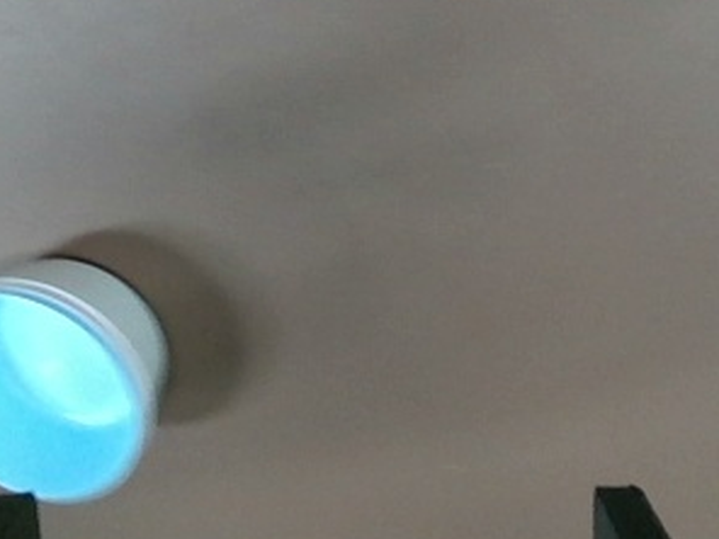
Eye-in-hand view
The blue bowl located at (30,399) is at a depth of twenty-one inches.
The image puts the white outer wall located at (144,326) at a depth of twenty inches.
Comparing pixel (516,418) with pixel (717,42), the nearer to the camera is pixel (717,42).
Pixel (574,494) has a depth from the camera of twenty inches.
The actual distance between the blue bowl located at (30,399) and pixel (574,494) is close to twelve inches.
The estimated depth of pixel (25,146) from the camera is nineteen inches.
